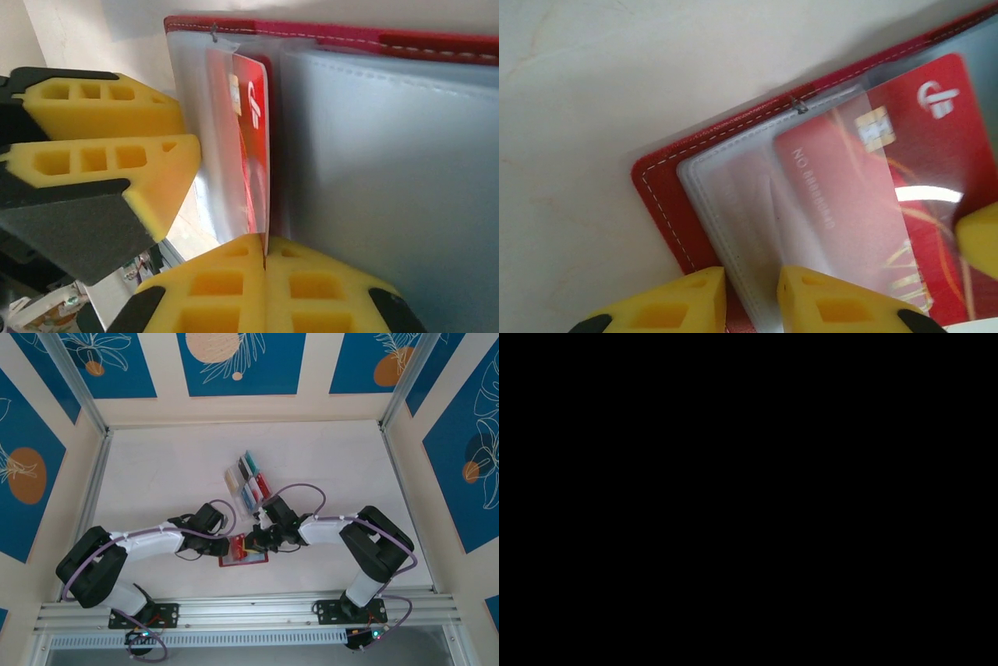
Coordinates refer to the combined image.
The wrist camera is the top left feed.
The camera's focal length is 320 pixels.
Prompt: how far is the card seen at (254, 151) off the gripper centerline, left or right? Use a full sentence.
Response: Measured left/right from the fingertips, the card seen at (254, 151) sits 0.004m left.

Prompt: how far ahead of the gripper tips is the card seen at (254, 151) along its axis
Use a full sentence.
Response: Measured along the approach axis, the fingertips are short of the card seen at (254, 151) by 0.007m.

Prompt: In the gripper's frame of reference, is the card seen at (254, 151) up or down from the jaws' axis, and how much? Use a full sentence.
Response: On the wrist cam picture, the card seen at (254, 151) is away from where the fingers aim, vertically, by 0.029m up.

